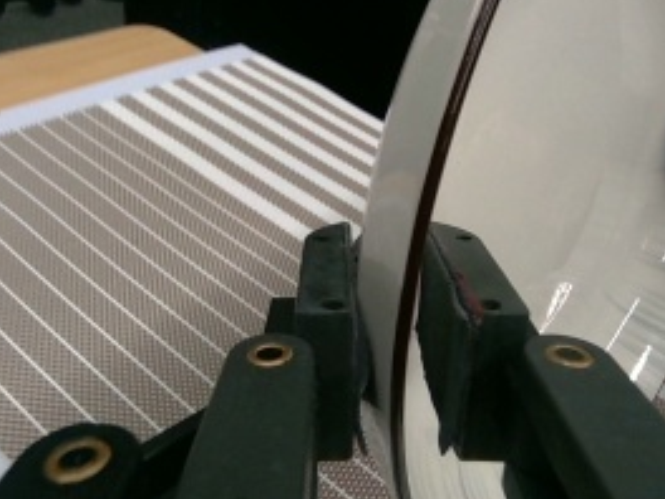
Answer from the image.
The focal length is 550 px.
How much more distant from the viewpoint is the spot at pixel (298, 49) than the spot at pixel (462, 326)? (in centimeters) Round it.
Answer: By about 93 cm.
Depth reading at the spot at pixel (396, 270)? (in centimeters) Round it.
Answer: The camera is 8 cm from the spot at pixel (396, 270).
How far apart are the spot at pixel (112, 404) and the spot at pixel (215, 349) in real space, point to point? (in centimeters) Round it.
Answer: roughly 4 cm
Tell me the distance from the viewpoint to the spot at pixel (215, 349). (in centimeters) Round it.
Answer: Somewhere near 22 cm.
